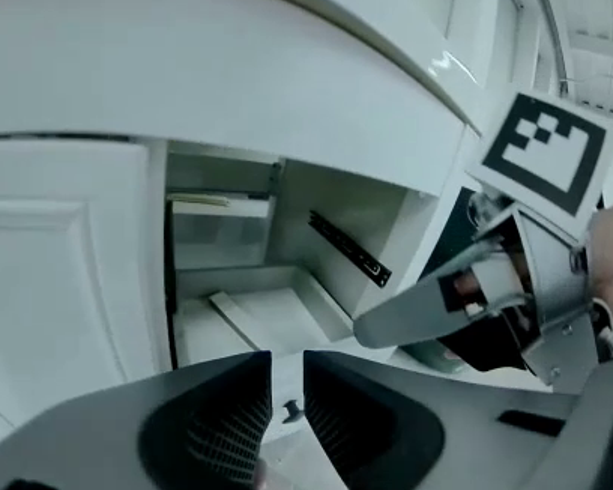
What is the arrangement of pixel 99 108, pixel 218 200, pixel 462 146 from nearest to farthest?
pixel 99 108 < pixel 462 146 < pixel 218 200

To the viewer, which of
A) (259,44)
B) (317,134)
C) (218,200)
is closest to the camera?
(259,44)

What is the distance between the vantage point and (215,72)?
9.3cm

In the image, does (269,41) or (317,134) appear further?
(317,134)

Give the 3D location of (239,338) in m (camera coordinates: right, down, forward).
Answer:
(-0.102, 0.146, 0.326)

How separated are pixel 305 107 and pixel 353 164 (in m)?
0.059

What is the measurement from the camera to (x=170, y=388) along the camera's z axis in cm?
5.9

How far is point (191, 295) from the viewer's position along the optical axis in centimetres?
35.6

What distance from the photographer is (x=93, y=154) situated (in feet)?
0.267

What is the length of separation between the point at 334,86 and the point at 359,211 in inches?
9.97

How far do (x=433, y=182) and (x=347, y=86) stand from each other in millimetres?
157

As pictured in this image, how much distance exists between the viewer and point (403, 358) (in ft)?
2.789

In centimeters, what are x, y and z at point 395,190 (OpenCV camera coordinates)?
(12.8, -7.7, 30.7)

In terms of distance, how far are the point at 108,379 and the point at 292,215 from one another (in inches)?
18.20

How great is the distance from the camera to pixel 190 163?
1.511ft

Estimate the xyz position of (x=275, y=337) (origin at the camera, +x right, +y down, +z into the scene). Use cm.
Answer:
(-4.9, 15.1, 35.1)

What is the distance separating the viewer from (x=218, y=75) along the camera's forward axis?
0.095 meters

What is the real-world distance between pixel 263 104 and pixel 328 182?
0.328m

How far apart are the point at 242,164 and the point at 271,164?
7.8 centimetres

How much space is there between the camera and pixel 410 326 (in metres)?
0.125

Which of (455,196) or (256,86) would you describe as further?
(455,196)

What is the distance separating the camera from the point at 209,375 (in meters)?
0.072

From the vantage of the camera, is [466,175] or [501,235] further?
[466,175]
